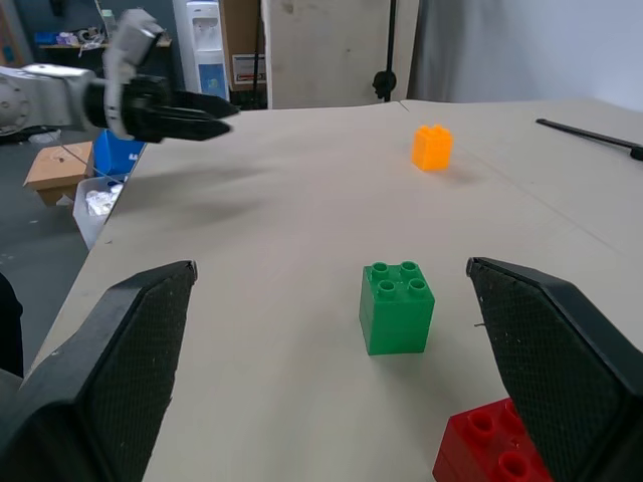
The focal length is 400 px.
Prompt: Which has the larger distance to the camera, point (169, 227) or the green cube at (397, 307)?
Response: point (169, 227)

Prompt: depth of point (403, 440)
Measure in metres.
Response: 0.172

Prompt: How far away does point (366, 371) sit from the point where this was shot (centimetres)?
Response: 20.5

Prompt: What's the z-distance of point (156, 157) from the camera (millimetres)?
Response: 463

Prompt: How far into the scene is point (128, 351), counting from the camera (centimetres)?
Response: 6.6

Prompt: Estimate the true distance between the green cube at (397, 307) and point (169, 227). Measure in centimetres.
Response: 21.3

